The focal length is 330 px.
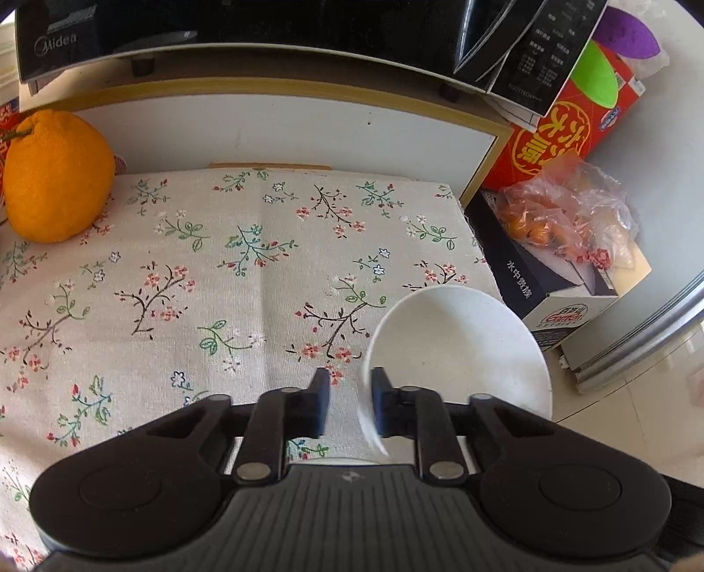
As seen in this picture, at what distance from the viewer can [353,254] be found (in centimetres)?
23.6

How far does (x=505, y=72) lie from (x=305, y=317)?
0.796 feet

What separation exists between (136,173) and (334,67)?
20.9 cm

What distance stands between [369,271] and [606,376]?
60.9cm

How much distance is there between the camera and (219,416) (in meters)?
0.081

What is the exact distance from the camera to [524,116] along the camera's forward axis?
11.23 inches

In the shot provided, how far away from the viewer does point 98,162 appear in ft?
0.524

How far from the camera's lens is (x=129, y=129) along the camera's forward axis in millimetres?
208

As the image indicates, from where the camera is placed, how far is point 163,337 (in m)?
0.165

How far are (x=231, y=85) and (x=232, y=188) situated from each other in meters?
0.089

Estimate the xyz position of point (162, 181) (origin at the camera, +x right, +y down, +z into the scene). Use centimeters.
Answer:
(-15.4, -9.7, 22.6)

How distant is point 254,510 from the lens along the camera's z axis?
0.048 m

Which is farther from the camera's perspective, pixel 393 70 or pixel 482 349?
pixel 393 70

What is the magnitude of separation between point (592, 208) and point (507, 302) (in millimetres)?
199

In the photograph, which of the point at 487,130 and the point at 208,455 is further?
the point at 487,130

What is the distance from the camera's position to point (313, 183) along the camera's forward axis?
0.269 meters

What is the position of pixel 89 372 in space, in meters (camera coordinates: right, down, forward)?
(-0.148, 0.042, 0.139)

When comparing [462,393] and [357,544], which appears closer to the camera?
[357,544]

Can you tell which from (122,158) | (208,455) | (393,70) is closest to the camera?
(208,455)

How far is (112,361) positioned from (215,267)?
0.090 meters

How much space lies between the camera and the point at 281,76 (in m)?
0.219

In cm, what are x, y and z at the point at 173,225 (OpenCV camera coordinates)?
(-12.7, -5.4, 20.9)

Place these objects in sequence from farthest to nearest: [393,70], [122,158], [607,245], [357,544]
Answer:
[607,245] → [393,70] → [122,158] → [357,544]
